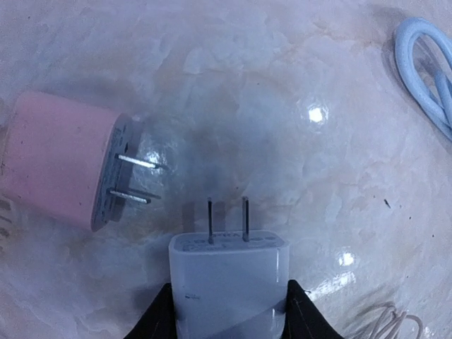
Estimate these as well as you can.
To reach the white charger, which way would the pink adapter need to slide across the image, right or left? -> right
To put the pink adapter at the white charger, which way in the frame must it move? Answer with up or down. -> down
